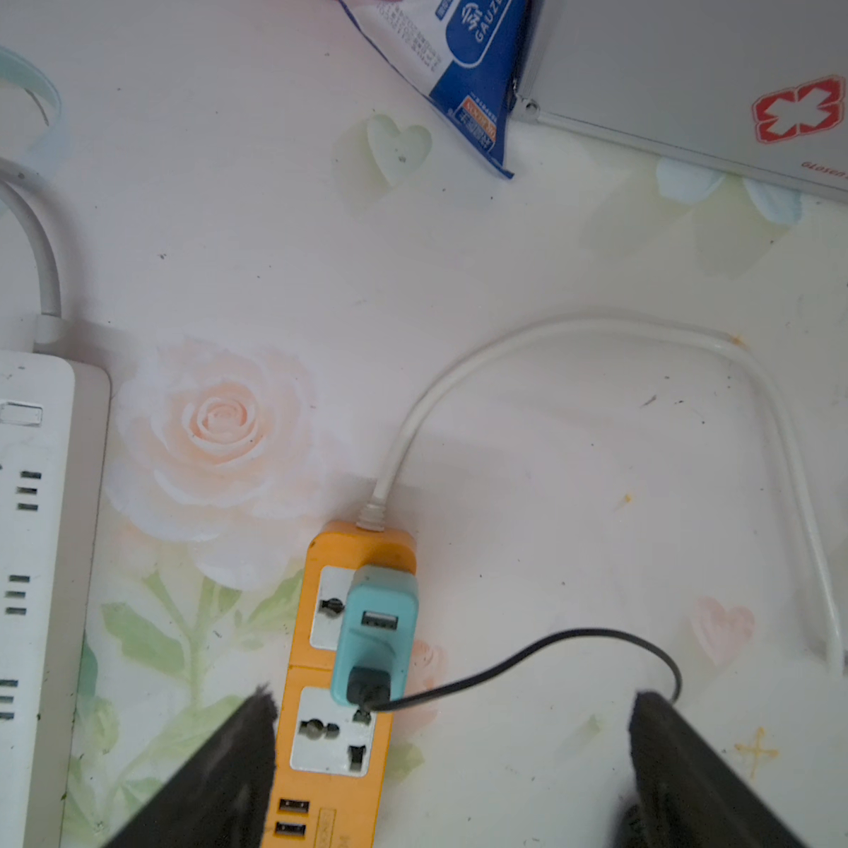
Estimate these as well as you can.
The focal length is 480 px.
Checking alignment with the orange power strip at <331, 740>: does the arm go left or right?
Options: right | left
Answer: left
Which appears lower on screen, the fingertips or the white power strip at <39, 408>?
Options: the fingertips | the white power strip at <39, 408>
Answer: the fingertips
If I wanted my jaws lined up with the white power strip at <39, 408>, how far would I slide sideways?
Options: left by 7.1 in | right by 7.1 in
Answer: left by 7.1 in
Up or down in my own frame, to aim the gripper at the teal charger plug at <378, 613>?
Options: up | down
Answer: down
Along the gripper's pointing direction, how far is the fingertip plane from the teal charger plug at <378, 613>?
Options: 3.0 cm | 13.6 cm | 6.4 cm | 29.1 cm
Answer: 6.4 cm
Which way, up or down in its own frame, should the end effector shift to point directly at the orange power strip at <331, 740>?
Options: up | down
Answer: down
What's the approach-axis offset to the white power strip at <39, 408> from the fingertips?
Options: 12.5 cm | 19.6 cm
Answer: 12.5 cm
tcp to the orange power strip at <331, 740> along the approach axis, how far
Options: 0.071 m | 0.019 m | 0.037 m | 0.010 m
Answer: 0.071 m
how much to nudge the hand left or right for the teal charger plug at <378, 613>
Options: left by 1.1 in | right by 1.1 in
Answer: left by 1.1 in
